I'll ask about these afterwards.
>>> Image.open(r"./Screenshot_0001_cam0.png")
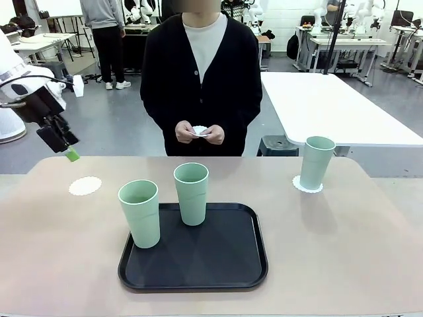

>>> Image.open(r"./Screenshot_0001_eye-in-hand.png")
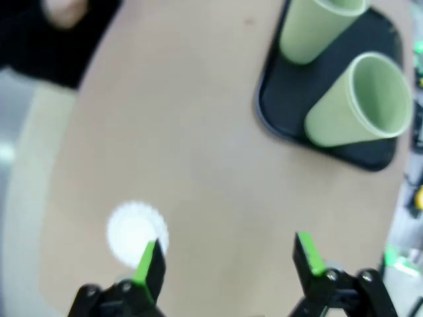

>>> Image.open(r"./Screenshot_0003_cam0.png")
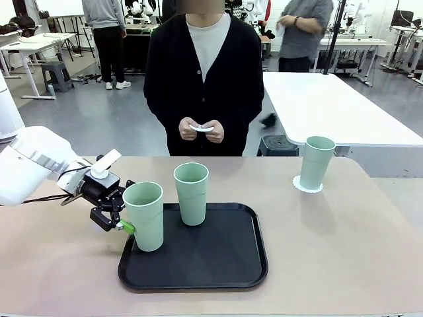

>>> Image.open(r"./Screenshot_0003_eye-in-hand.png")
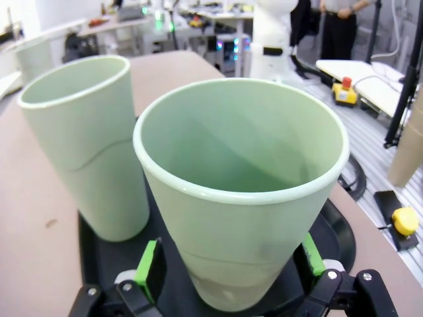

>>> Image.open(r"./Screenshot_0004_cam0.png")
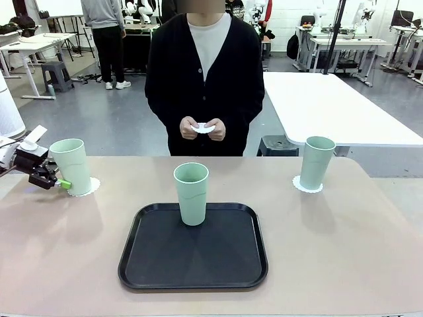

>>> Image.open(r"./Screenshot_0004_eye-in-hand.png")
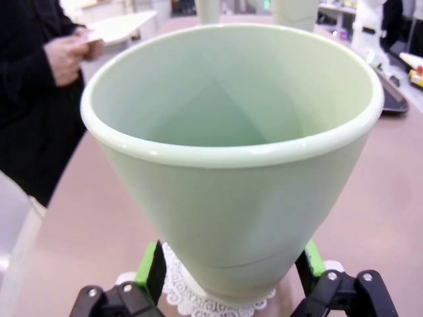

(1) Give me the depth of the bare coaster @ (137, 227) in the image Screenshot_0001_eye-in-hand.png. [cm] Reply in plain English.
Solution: It's roughly 33.4 centimetres from the lens.
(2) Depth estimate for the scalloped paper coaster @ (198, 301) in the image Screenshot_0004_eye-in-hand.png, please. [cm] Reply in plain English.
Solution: 15.1 centimetres from the camera.
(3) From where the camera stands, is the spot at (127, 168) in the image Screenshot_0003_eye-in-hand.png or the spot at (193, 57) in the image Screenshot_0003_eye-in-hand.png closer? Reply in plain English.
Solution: The spot at (127, 168) in the image Screenshot_0003_eye-in-hand.png is the nearer one.
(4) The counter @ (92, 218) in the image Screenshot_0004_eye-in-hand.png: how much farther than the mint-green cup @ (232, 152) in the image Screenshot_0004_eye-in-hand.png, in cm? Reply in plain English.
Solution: That's about 16.4 centimetres.
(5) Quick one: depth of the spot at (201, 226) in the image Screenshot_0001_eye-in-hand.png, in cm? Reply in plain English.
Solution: Around 34.0 centimetres.
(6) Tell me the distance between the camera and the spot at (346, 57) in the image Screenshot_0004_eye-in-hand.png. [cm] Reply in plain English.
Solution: I'd estimate 6.8 centimetres.
